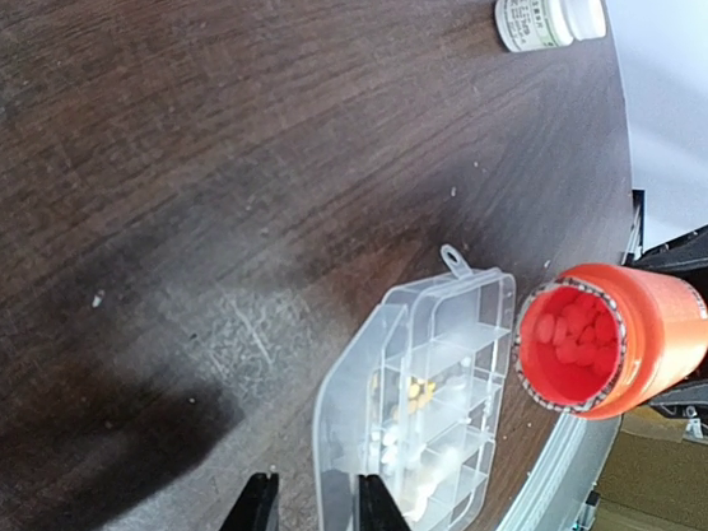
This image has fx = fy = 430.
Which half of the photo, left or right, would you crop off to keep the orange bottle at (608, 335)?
Left

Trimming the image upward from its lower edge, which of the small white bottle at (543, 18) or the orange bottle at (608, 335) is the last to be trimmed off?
The small white bottle

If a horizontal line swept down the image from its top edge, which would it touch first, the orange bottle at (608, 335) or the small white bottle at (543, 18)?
The small white bottle

